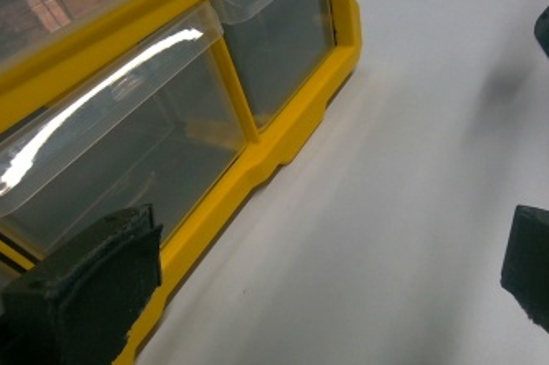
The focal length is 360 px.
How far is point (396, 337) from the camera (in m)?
0.15
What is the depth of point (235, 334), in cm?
16.4
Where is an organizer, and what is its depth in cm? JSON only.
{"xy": [135, 143], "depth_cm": 14.6}
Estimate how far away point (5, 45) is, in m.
0.10
